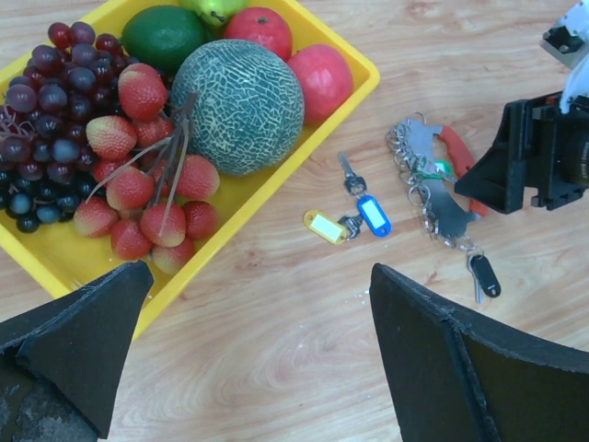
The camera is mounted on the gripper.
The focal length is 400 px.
### To get the blue tag at [374, 215] sliding away from the melon, which side of it do I hit, right or left, camera view?
Left

### Should someone behind the camera, looking the same way, grab the yellow tray at [63, 258] with their left or right hand to avoid reaching across their body?
Left

### If x increases rightward in the image, is the image x of the blue tag at [374, 215] minus the image x of the melon positive or negative?
Positive

### Viewed upside down, would the yellow tag at [323, 226] look lower in the photo than the melon?
No

